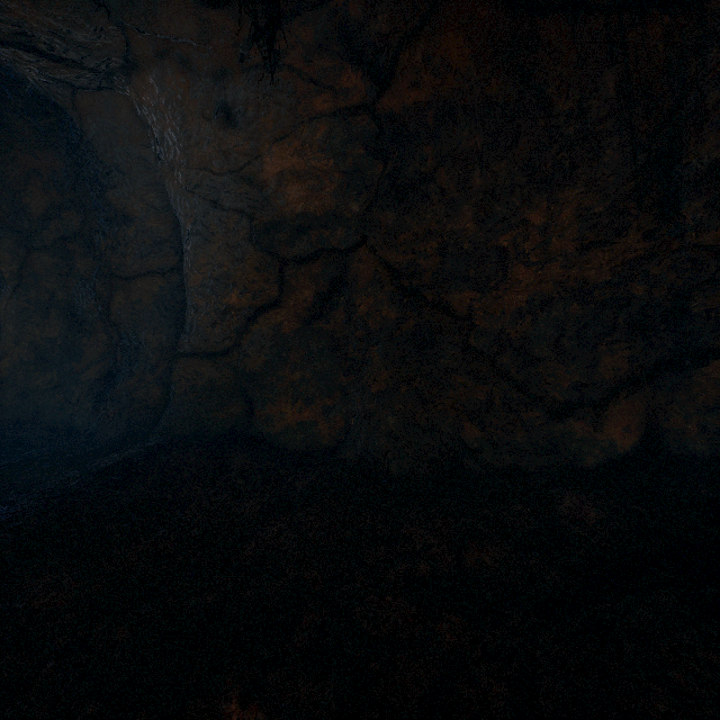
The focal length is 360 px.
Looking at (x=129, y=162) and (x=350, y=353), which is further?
(x=129, y=162)

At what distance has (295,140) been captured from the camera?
4359 mm

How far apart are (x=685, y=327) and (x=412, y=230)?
10.0 feet

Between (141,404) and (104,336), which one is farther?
(104,336)

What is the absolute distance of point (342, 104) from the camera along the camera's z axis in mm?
4047

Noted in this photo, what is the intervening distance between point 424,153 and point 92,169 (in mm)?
4789

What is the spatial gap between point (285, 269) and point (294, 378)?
142 centimetres

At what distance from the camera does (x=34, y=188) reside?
5715 millimetres

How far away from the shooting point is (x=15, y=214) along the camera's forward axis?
19.6ft

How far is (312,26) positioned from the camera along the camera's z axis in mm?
3664

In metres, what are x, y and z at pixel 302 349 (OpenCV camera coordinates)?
(-0.76, -0.14, 4.74)

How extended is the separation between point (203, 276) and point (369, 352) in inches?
106

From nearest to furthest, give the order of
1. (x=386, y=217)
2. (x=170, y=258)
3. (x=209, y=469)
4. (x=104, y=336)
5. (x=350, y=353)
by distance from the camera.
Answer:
1. (x=209, y=469)
2. (x=386, y=217)
3. (x=350, y=353)
4. (x=170, y=258)
5. (x=104, y=336)

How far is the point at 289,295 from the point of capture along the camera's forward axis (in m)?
4.68

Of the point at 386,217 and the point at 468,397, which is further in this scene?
the point at 386,217

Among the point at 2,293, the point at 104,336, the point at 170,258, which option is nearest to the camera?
the point at 170,258

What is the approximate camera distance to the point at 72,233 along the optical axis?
5.98 meters

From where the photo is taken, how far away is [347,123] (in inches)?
164

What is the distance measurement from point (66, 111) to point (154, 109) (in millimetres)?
1366

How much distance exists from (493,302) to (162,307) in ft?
15.4

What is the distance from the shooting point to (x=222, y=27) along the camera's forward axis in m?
3.76

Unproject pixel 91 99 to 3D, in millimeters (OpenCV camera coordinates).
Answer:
(-3441, -3340, 4617)

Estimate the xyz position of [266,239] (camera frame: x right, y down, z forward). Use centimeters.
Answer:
(-123, -158, 471)
